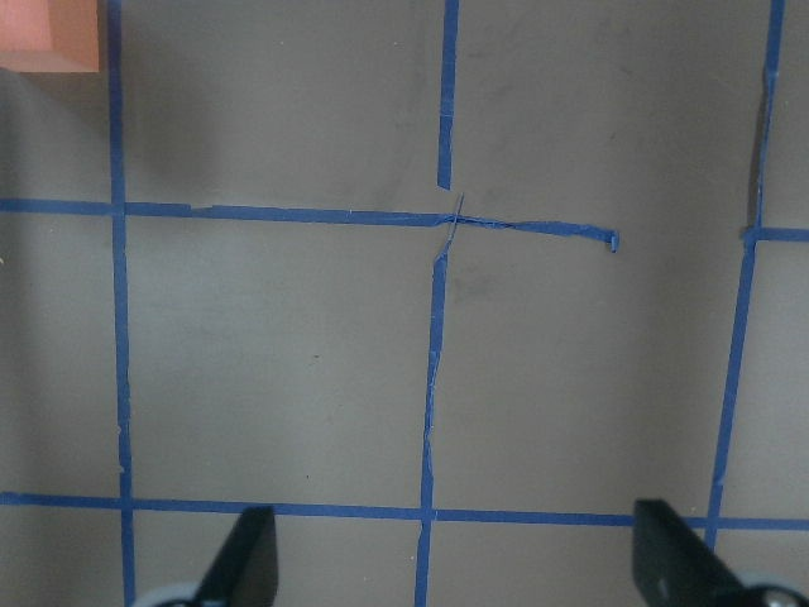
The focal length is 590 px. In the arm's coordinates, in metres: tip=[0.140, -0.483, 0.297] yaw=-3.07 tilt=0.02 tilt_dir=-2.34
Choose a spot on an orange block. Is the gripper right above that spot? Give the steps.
Orange block: pixel (46, 34)
Where the gripper would land: (419, 346)
Gap right in the image ~ -0.229 m
Gap up in the image ~ 0.214 m
Image right, in the arm's axes = (cos(yaw), sin(yaw)) = (cos(-3.07), sin(-3.07)) = (-0.997, -0.072)
Image up, in the arm's axes = (-sin(yaw), cos(yaw)) = (0.072, -0.997)
Move = gap right * image right + gap up * image up = -0.229 * (-0.997, -0.072) + 0.214 * (0.072, -0.997) = (0.244, -0.197) m
Target = tip + move = (0.140, -0.483) + (0.244, -0.197) = (0.384, -0.680) m
Length of the move = sqrt(0.244**2 + (-0.197)**2) = 0.314 m
Lined up (within 0.02 m)? 0.314 >= 0.02, so no
